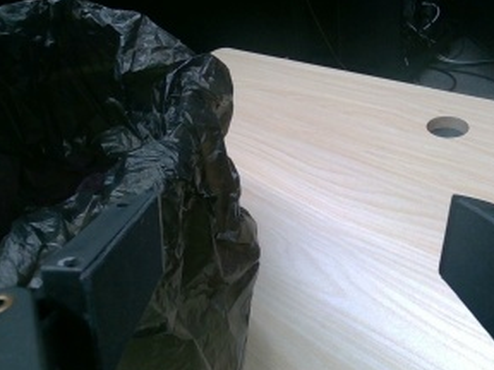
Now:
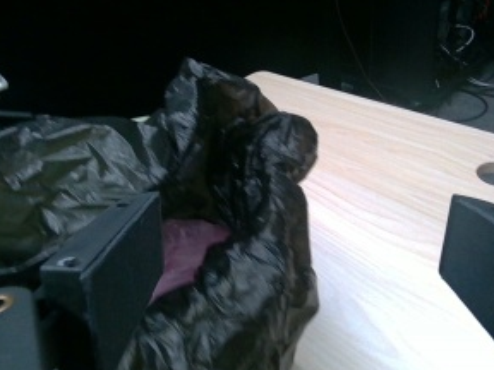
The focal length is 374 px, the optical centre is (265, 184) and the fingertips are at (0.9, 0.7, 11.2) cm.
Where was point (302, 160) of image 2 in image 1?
[220, 96]
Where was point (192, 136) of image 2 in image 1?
[122, 71]
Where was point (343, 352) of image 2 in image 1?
[293, 296]
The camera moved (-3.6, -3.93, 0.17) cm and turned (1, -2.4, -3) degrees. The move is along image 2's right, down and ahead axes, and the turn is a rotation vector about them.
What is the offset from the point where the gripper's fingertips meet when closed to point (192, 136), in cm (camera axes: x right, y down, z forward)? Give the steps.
Same point in image 1: (122, 71)
Lens distortion: small
Corrected for the turn = (122, 71) rotated by (-1, 2.4, 3) degrees = (146, 73)
Parallax in y = 73 - 136 = -63 px
Pixels from centre = 73 - 184 = -111 px
Depth = (focal length * move down - pixels from centre * move ahead) / parallax = (374 * (-3.93) - (-111) * 0.17) / (-63) = (-1469.82 - (-18.87)) / (-63) = -1450.95 / (-63) = 23.0 cm
Right of the camera = (x - centre x) * depth / focal length = (192 - 265) * 23.0 / 374 = -4.5 cm
Down from the camera = (y - centre y) * depth / focal length = (136 - 184) * 23.0 / 374 = -3.0 cm
From the fingertips = (right, down, depth) - fingertips = (-4.5, -3.0, 23.0) - (0.9, 0.7, 11.2) = (-5.4, -3.7, 11.8) cm
Between the fingers? no
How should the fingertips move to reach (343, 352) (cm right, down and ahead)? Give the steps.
Same point in image 1: (293, 296)
Lens distortion: small
Corrected for the turn = (293, 296) rotated by (-1, 2.4, 3) degrees = (303, 305)
Parallax in y = 305 - 352 = -47 px
Pixels from centre = 305 - 184 = 121 px
Depth = (focal length * move down - pixels from centre * move ahead) / parallax = (374 * (-3.93) - 121 * 0.17) / (-47) = (-1469.82 - 20.57) / (-47) = -1490.39 / (-47) = 31.7 cm
Right of the camera = (x - centre x) * depth / focal length = (343 - 265) * 31.7 / 374 = 6.6 cm
Down from the camera = (y - centre y) * depth / focal length = (352 - 184) * 31.7 / 374 = 14.2 cm
From the fingertips = (right, down, depth) - fingertips = (6.6, 14.2, 31.7) - (0.9, 0.7, 11.2) = (5.7, 13.5, 20.5) cm
Between the fingers? no
